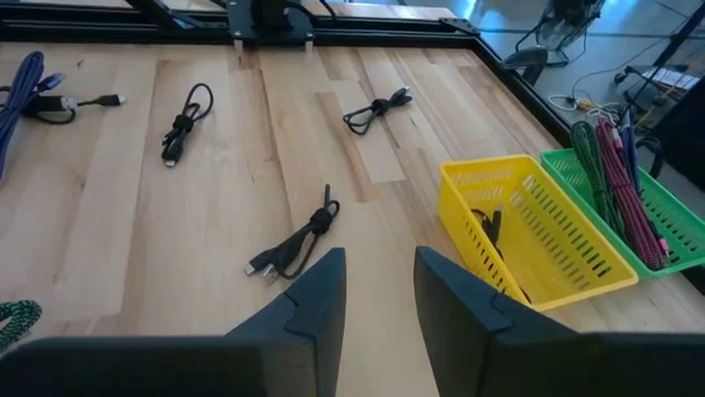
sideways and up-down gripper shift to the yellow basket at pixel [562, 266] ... Right 19.2 cm; down 12.2 cm
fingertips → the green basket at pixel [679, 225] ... 40.4 cm
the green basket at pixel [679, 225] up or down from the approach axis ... Down
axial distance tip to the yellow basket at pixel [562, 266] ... 20.0 cm
